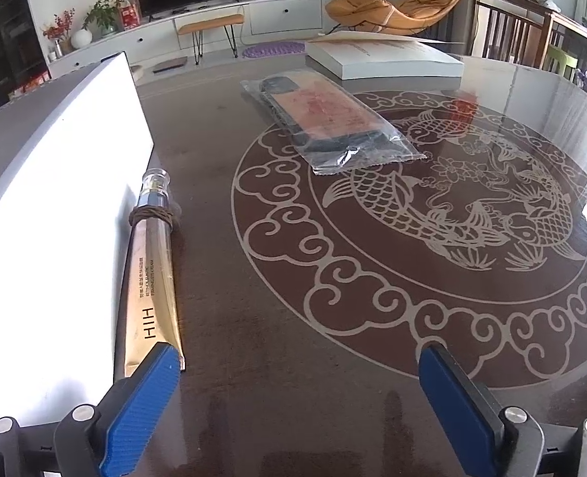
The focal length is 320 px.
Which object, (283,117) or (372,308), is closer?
(372,308)

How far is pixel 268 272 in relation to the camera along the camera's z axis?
0.184m

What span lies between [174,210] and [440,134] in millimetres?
251

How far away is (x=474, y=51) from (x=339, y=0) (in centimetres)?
109.7

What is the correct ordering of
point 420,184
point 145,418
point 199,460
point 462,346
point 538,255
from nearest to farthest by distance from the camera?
point 145,418 → point 199,460 → point 462,346 → point 538,255 → point 420,184

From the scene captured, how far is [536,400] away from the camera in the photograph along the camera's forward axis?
0.384 feet

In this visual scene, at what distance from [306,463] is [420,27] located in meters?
2.343

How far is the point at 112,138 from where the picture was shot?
191 millimetres

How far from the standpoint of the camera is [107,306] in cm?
15.5

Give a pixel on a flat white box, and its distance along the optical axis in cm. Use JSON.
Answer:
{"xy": [382, 59], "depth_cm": 37.7}

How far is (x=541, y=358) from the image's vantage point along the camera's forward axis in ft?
0.433

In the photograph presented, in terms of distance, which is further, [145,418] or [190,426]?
[190,426]

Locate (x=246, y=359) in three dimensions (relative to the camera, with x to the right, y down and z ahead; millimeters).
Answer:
(-24, 59, 149)

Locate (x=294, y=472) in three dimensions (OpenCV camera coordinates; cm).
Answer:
(0.0, 10.0, 11.1)

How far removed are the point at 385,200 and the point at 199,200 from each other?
135 millimetres

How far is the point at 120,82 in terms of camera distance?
206 millimetres

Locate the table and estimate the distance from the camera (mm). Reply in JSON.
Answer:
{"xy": [303, 263], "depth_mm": 187}

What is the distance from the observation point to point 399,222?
0.205 meters

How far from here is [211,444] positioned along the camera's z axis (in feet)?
0.395
